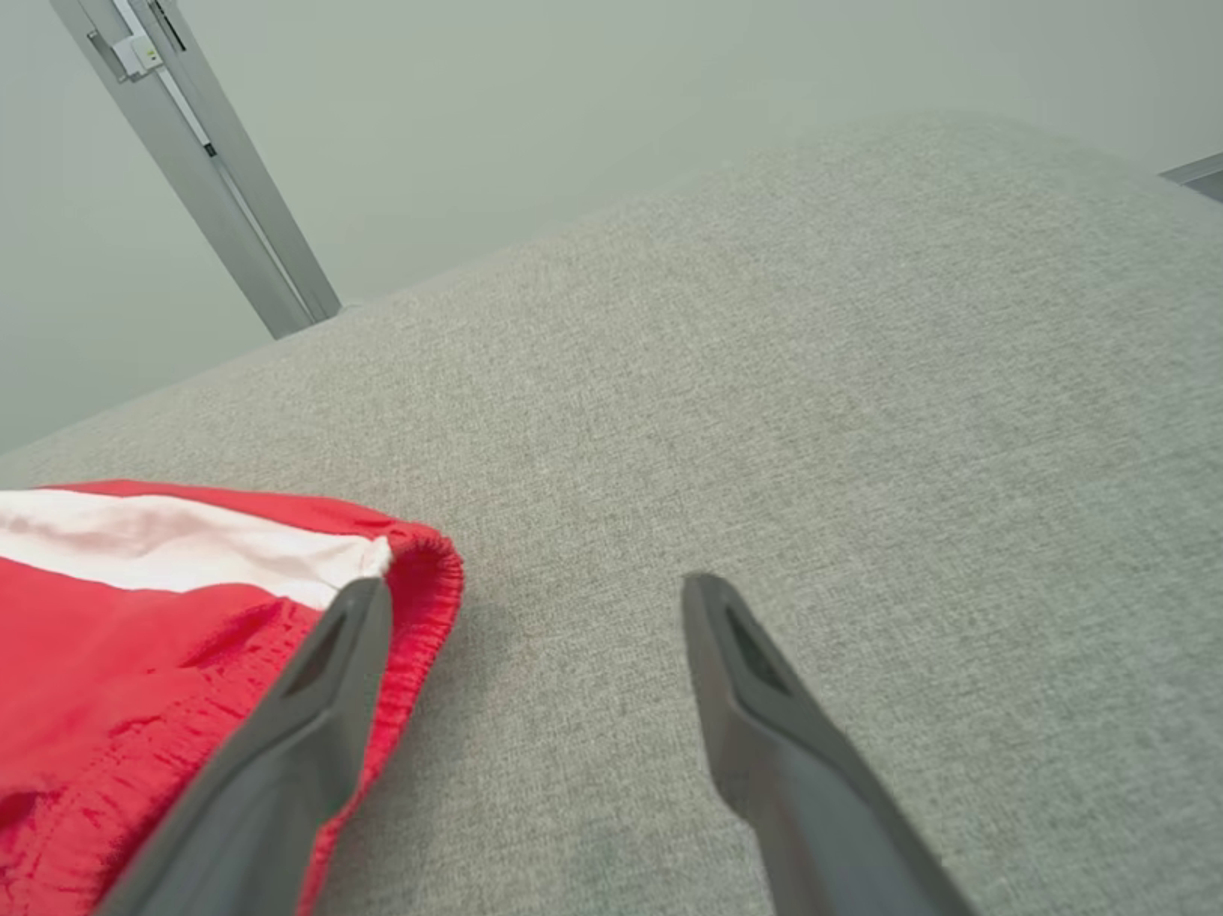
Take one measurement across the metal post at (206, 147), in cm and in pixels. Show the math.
Real span ≈ 7.1 cm
Edge pixels: (164, 176), (242, 124)
Span in pixels = √((242 − 164)² + (176 − 124)²) = 94 px
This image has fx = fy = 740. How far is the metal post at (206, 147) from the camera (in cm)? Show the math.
Distance from the camera = focal length × real span ÷ span in pixels = 740 × 7.1 ÷ 94 = 55.9 cm
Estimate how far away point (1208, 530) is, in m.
0.152
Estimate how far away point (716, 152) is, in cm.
60.6
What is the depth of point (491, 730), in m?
0.171
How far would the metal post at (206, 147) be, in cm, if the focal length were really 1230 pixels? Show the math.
Distance from the camera = focal length × real span ÷ span in pixels = 1230 × 7.1 ÷ 94 = 92.9 cm
